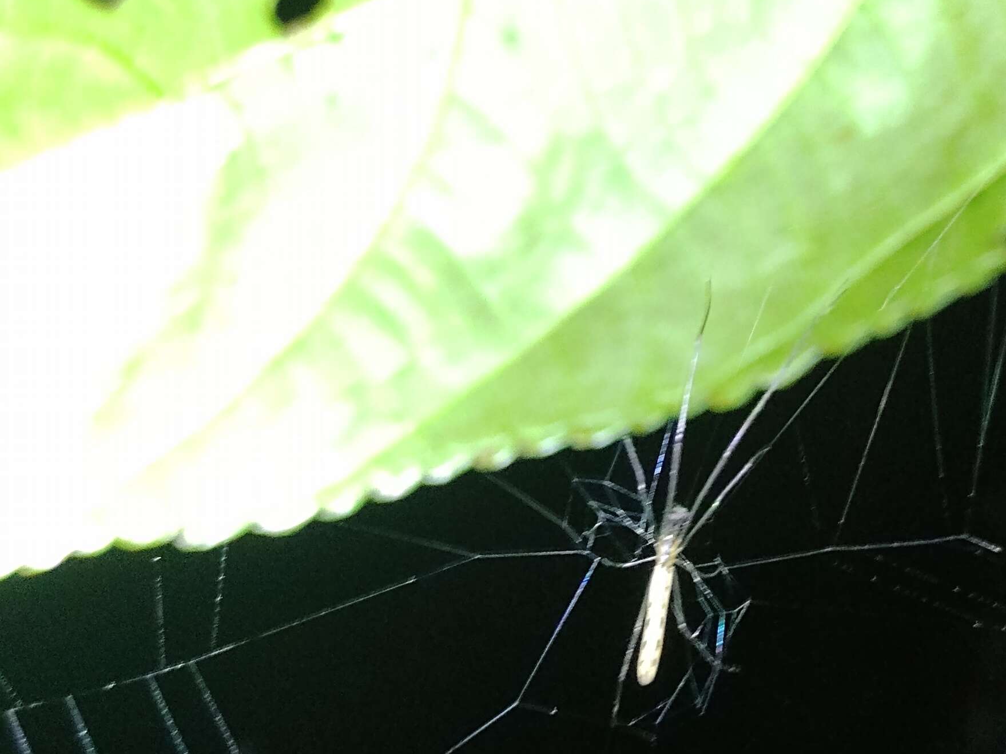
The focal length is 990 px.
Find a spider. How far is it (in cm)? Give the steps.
Location: (678, 535)
Edge pixels: (615, 714), (710, 286)
Size in the image = sqrt((710 - 615)^2 + (714 - 286)^2) = 438 px
Real size ≈ 2.6 cm
Distance = focal length * real size / size in the image = 990 * 2.6 / 438 = 5.9 cm
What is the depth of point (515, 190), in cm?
2.8
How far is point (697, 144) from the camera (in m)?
0.029
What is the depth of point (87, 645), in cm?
5.1
